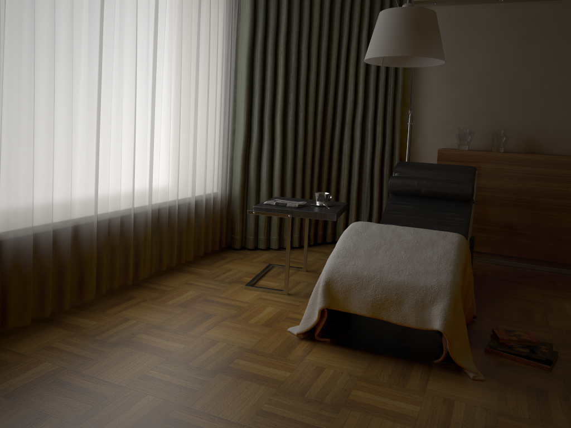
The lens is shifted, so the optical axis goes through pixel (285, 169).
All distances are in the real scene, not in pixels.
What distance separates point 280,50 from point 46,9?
197 centimetres

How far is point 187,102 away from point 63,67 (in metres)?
1.02

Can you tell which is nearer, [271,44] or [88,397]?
[88,397]

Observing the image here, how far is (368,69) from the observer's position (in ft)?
14.1

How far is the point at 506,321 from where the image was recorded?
2731mm

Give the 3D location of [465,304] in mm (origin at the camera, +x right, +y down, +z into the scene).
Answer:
(890, 663, 2431)

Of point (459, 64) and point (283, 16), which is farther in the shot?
point (459, 64)

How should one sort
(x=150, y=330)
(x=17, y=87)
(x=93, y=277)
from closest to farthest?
(x=17, y=87), (x=150, y=330), (x=93, y=277)

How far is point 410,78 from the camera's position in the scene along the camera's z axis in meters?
4.57

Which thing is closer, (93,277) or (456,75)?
(93,277)

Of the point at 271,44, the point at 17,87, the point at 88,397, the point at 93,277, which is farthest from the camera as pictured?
the point at 271,44

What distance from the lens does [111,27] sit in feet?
8.65

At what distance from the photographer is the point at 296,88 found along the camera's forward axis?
160 inches

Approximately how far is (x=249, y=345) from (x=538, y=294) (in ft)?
6.79

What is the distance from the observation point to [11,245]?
7.21 feet

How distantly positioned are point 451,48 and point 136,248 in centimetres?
319

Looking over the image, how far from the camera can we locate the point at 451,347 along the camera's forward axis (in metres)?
2.05

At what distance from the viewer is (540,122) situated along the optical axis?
4.16m

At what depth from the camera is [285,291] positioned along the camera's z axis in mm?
2982

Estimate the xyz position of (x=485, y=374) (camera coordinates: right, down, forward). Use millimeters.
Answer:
(855, 876, 2102)

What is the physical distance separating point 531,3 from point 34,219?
4.06 m

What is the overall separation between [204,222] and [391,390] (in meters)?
2.09

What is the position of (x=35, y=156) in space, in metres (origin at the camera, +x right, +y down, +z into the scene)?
(-1.16, -0.06, 2.29)
